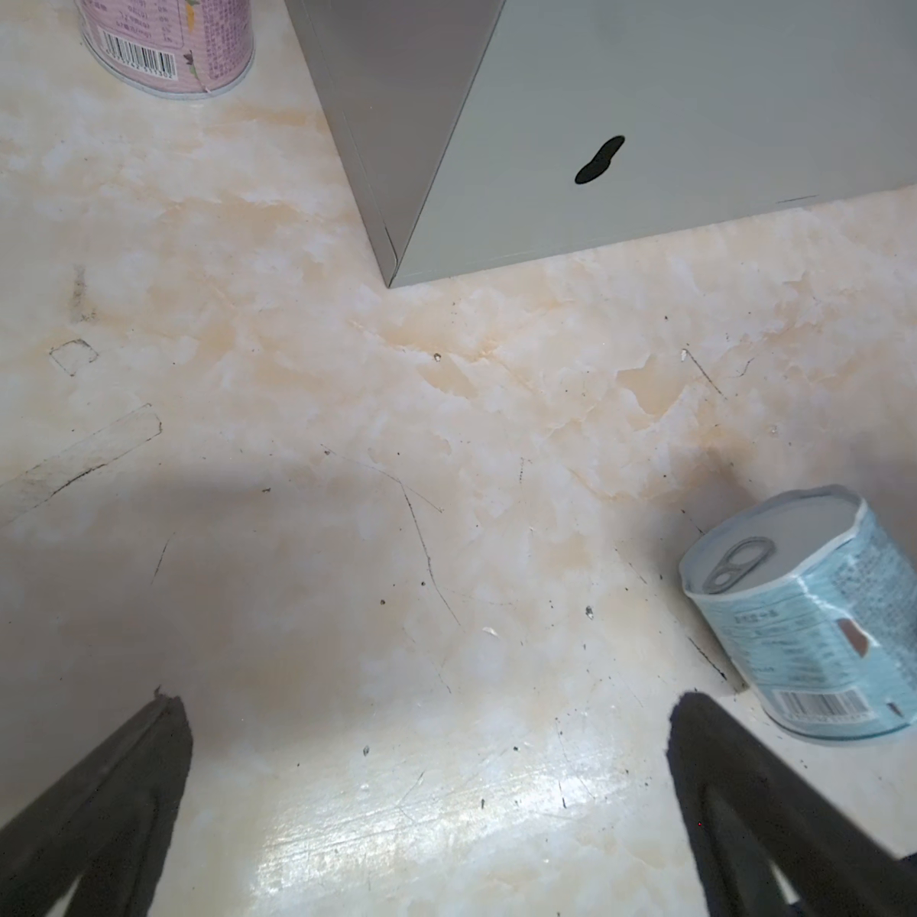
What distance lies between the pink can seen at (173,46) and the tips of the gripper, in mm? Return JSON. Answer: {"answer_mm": 254}
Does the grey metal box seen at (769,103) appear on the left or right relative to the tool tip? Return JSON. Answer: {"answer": "right"}
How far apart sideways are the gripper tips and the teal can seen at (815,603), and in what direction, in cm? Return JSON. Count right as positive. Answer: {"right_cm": 13.7}
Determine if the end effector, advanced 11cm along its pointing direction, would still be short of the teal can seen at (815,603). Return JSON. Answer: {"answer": false}
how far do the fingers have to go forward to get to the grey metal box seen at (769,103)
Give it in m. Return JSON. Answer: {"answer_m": 0.183}
